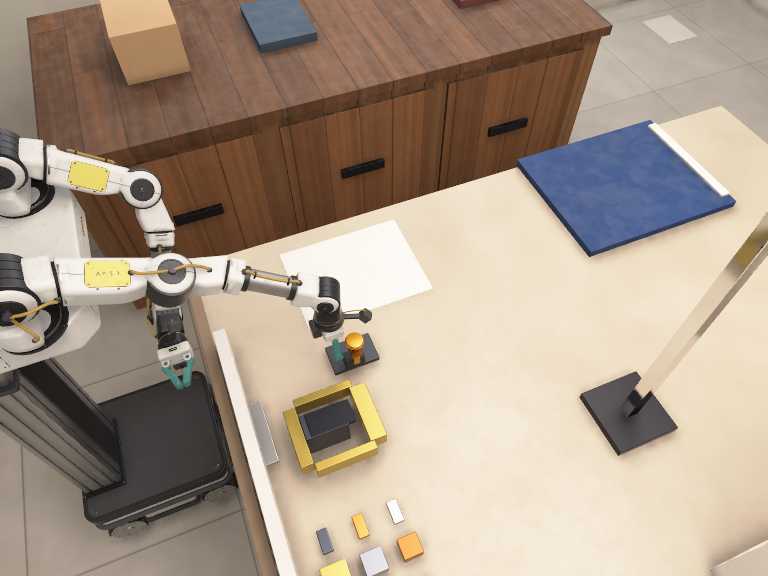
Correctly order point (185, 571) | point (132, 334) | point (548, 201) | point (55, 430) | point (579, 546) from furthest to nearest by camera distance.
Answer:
1. point (132, 334)
2. point (185, 571)
3. point (548, 201)
4. point (55, 430)
5. point (579, 546)

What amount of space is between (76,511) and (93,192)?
131.7 centimetres

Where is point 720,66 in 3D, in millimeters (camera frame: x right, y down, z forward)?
(2034, -1339, 3551)

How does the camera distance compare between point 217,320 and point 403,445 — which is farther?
point 217,320

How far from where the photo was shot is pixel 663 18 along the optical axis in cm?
386.5

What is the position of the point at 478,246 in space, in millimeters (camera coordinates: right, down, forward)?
(276, -121, 1714)

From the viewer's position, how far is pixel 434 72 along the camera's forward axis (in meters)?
2.100

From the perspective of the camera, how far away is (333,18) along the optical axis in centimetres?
229.8

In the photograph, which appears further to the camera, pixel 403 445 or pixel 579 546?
pixel 403 445

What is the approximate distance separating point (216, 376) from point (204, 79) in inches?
45.26

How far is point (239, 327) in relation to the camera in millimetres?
1555

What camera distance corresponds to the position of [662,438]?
53.86 inches

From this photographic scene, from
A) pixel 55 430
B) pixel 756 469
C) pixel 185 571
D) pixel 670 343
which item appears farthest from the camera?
pixel 185 571

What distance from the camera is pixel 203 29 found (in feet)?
7.407

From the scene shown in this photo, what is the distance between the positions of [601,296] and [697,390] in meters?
0.331

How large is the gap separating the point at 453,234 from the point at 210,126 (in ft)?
2.865

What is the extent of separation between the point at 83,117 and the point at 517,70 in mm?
1561

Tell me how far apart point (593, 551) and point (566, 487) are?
0.447 feet

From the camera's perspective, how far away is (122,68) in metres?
1.996

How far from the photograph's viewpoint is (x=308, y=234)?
174.6 centimetres

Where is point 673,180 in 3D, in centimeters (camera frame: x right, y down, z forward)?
(90.4, -33.6, 183.4)

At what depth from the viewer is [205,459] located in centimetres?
189.1

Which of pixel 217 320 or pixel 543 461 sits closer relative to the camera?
pixel 543 461
